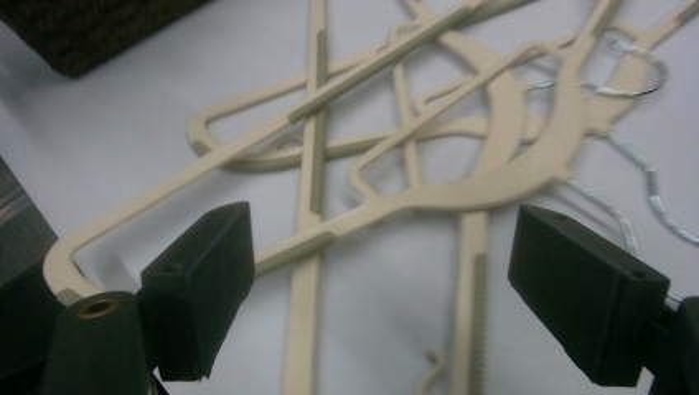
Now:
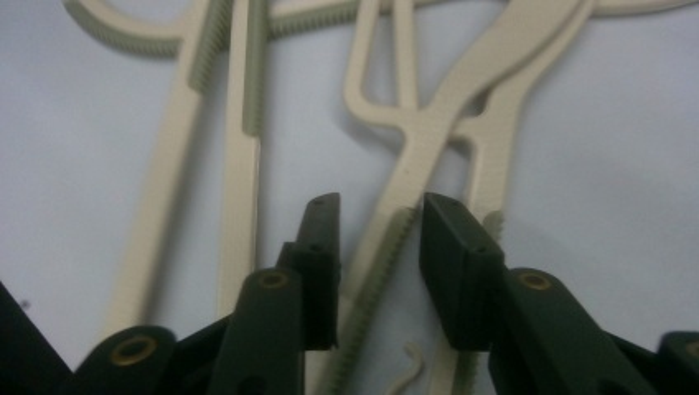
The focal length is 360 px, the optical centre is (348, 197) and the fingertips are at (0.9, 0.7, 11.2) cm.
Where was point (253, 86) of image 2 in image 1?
[316, 186]
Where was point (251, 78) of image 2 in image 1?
[315, 181]
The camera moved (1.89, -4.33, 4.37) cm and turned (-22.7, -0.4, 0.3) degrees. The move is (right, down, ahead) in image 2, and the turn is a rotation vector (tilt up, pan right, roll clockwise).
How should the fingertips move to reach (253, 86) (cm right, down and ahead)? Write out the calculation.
In image 1: (316, 186)
Lens distortion: small
Corrected for the turn = (316, 186) rotated by (22.7, 0.4, -0.3) degrees = (315, 34)
Disparity in x = 315 - 253 = 62 px
Pixels from centre = 315 - 348 = -33 px
Depth = (focal length * move right - pixels from centre * move ahead) / disparity = (360 * 1.89 - (-33) * 4.37) / 62 = (680.4 - (-144.21)) / 62 = 824.61 / 62 = 13.3 cm
Right of the camera = (x - centre x) * depth / focal length = (253 - 348) * 13.3 / 360 = -3.5 cm
Down from the camera = (y - centre y) * depth / focal length = (86 - 197) * 13.3 / 360 = -4.1 cm
From the fingertips = (right, down, depth) - fingertips = (-3.5, -4.1, 13.3) - (0.9, 0.7, 11.2) = (-4.4, -4.8, 2.1) cm
Between the fingers? no
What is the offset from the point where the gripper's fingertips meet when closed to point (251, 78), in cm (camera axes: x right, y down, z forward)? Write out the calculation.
In image 1: (315, 181)
Lens distortion: small
Corrected for the turn = (315, 181) rotated by (22.7, 0.4, -0.3) degrees = (314, 28)
Disparity in x = 314 - 251 = 63 px
Pixels from centre = 314 - 348 = -34 px
Depth = (focal length * move right - pixels from centre * move ahead) / disparity = (360 * 1.89 - (-34) * 4.37) / 63 = (680.4 - (-148.58)) / 63 = 828.98 / 63 = 13.2 cm
Right of the camera = (x - centre x) * depth / focal length = (251 - 348) * 13.2 / 360 = -3.6 cm
Down from the camera = (y - centre y) * depth / focal length = (78 - 197) * 13.2 / 360 = -4.4 cm
From the fingertips = (right, down, depth) - fingertips = (-3.6, -4.4, 13.2) - (0.9, 0.7, 11.2) = (-4.5, -5.1, 2.0) cm
Between the fingers? no
